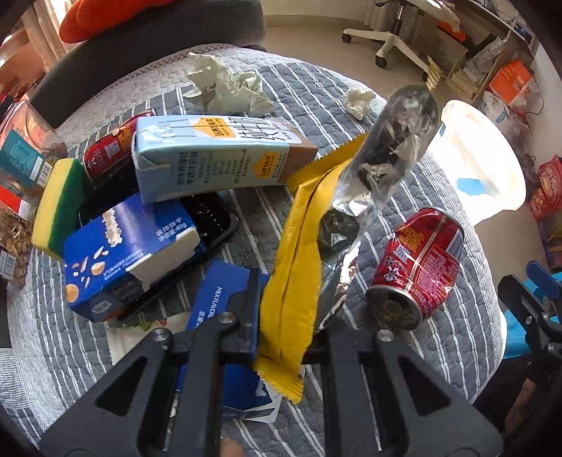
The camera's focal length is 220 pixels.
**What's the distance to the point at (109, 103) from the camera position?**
24.6 cm.

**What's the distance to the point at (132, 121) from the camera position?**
16.5 cm.

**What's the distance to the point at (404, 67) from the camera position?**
81.3 cm.

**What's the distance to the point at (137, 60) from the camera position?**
26.8 cm.

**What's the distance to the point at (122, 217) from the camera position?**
11.7 cm.

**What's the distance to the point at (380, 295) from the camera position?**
12.4 cm.

